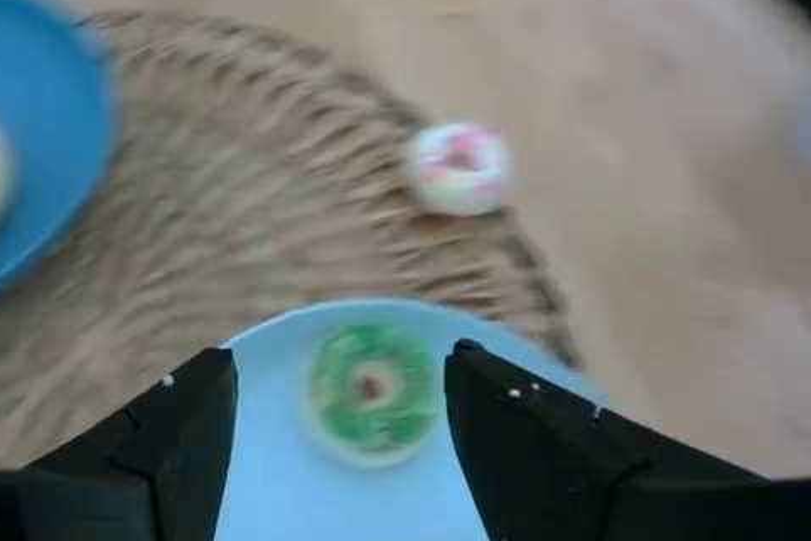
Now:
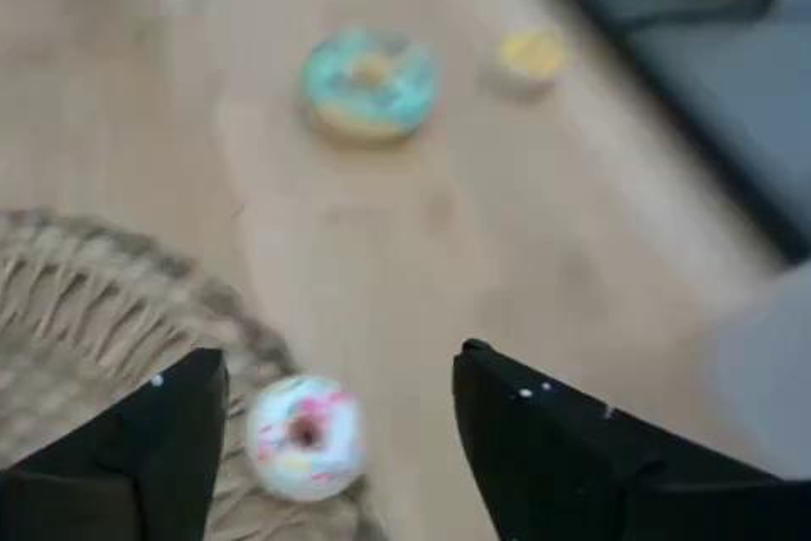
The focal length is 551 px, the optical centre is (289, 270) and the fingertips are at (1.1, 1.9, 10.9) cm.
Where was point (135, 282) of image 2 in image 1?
[278, 67]
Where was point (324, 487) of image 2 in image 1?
[483, 199]
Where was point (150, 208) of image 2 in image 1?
[276, 13]
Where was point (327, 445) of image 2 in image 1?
[482, 166]
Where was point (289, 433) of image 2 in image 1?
[447, 158]
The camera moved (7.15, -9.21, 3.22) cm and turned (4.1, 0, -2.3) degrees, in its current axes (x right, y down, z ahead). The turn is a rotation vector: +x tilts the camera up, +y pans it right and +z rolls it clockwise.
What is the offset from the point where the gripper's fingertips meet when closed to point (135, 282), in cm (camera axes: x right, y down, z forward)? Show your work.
Same point in image 1: (278, 67)
Lens distortion: small
Corrected for the turn = (278, 67) rotated by (-4.1, 0, 2.3) degrees = (285, 110)
Parallax in y = 110 - 282 = -172 px
Pixels from centre = 110 - 270 = -160 px
Depth = (focal length × move down - pixels from centre × move ahead) / parallax = (551 × (-9.21) - (-160) × 3.22) / (-172) = (-5074.71 - (-515.2)) / (-172) = -4559.51 / (-172) = 26.5 cm
Right of the camera = (x - centre x) × depth / focal length = (135 - 289) × 26.5 / 551 = -7.4 cm
Down from the camera = (y - centre y) × depth / focal length = (282 - 270) × 26.5 / 551 = 0.6 cm
From the fingertips = (right, down, depth) - fingertips = (-7.4, 0.6, 26.5) - (1.1, 1.9, 10.9) = (-8.5, -1.3, 15.6) cm
If I closed now, would that point be between the fingertips? no
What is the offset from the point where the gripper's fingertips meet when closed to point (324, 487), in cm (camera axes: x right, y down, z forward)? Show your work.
Same point in image 1: (483, 199)
Lens distortion: small
Corrected for the turn = (483, 199) rotated by (-4.1, 0, 2.3) degrees = (484, 247)
Parallax in y = 247 - 487 = -240 px
Pixels from centre = 247 - 270 = -23 px
Depth = (focal length × move down - pixels from centre × move ahead) / parallax = (551 × (-9.21) - (-23) × 3.22) / (-240) = (-5074.71 - (-74.06)) / (-240) = -5000.65 / (-240) = 20.8 cm
Right of the camera = (x - centre x) × depth / focal length = (324 - 289) × 20.8 / 551 = 1.3 cm
Down from the camera = (y - centre y) × depth / focal length = (487 - 270) × 20.8 / 551 = 8.2 cm
From the fingertips = (right, down, depth) - fingertips = (1.3, 8.2, 20.8) - (1.1, 1.9, 10.9) = (0.2, 6.3, 9.9) cm
If I closed now, would that point be between the fingertips? no
